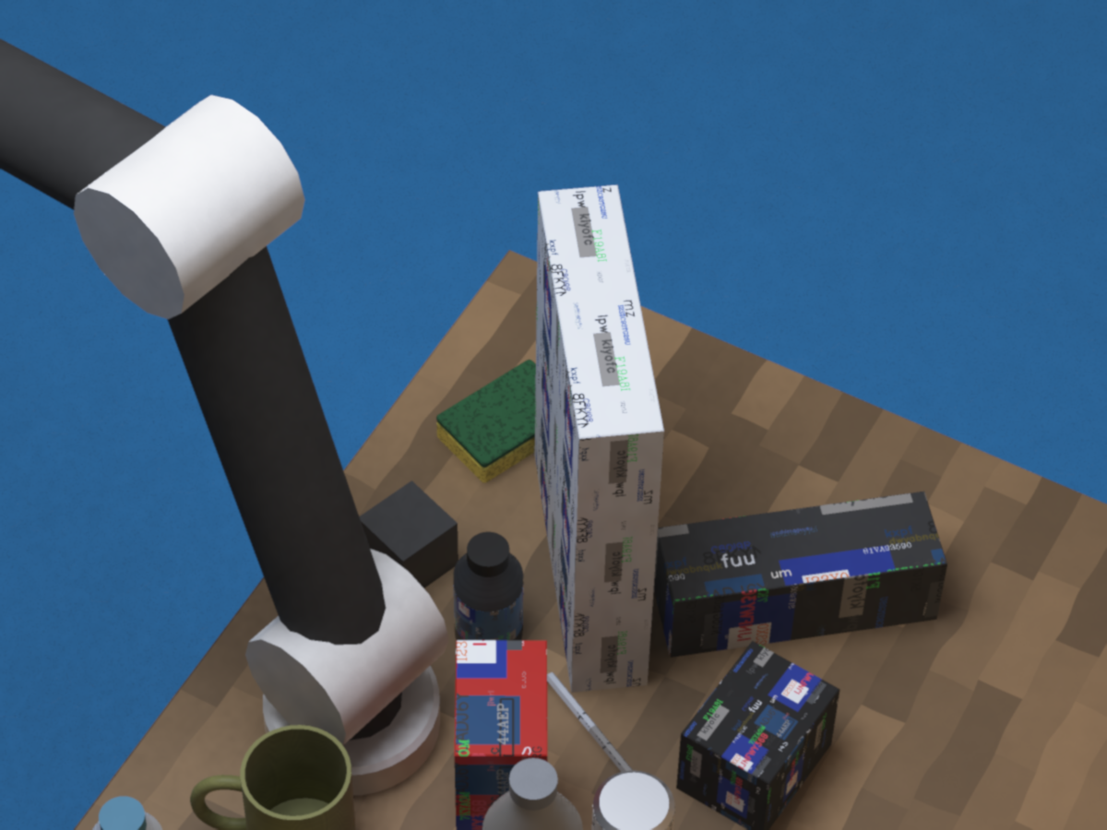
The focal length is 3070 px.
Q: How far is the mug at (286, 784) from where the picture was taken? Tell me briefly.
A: The camera is 2.11 m from the mug at (286, 784).
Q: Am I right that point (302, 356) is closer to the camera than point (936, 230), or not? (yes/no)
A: yes
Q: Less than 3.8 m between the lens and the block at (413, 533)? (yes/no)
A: yes
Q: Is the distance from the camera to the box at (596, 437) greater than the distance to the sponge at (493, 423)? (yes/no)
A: no
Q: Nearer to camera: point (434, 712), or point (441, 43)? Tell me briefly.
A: Point (434, 712) is nearer.
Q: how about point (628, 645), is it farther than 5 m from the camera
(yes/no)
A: no
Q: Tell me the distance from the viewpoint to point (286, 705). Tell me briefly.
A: Depth: 2.10 m.
